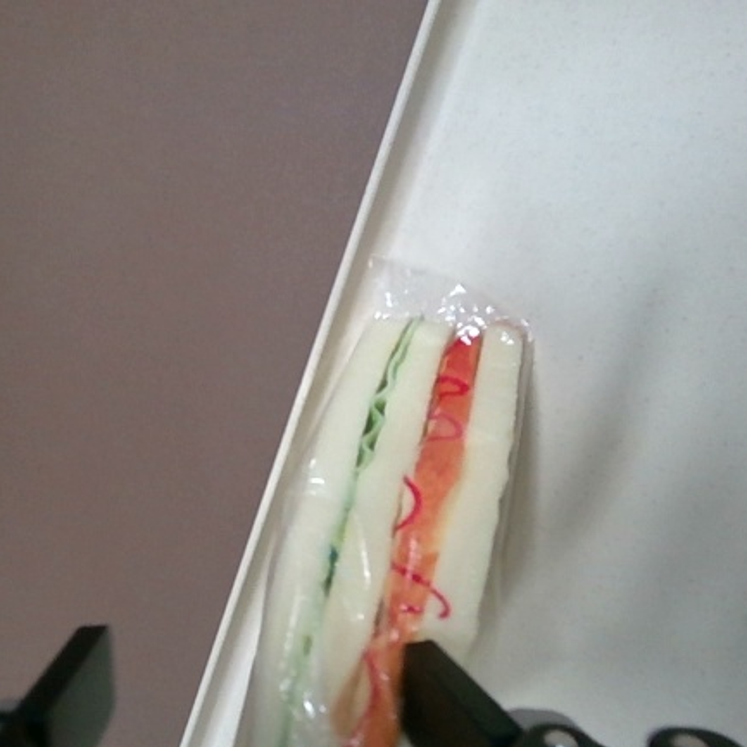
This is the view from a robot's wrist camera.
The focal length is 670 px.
1. fingers -> the sandwich @ (397, 552): lateral, vertical, depth?
a: right 3 cm, up 2 cm, back 0 cm
b: left 3 cm, down 2 cm, back 0 cm
c: right 3 cm, down 2 cm, back 0 cm
d: left 3 cm, up 2 cm, back 0 cm
a
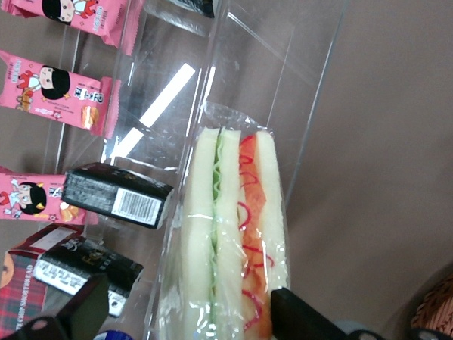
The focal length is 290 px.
2. fingers -> the sandwich @ (230, 244): lateral, vertical, depth?
a: right 2 cm, down 2 cm, back 1 cm
b: right 2 cm, up 2 cm, back 1 cm
b
